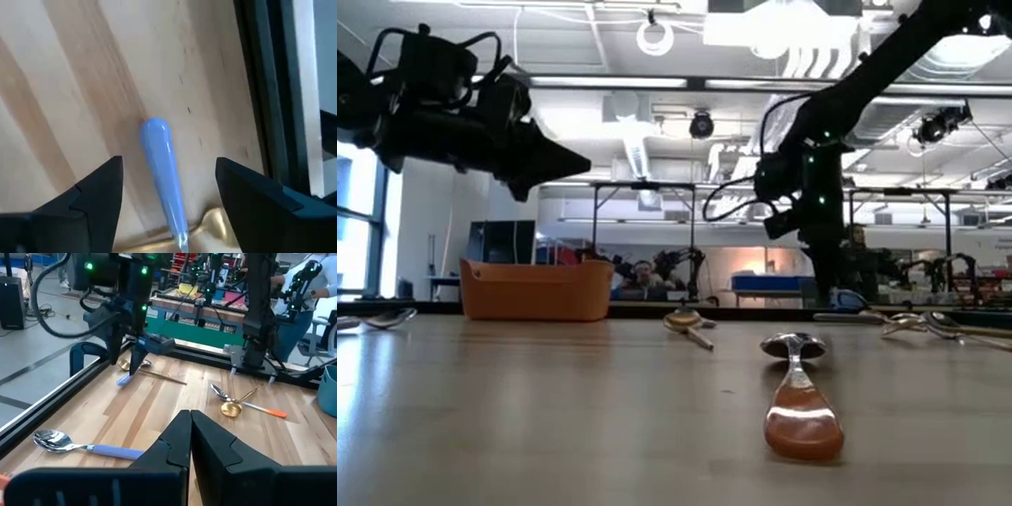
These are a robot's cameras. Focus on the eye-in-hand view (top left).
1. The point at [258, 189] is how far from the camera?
About 7.4cm from the camera.
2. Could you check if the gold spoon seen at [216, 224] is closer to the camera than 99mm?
No
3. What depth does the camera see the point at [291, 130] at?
About 14.8cm from the camera.
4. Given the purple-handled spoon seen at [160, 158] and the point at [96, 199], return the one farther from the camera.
The purple-handled spoon seen at [160, 158] is more distant.
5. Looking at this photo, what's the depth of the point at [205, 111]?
The depth is 15.0cm.
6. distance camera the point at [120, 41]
About 12.7cm.
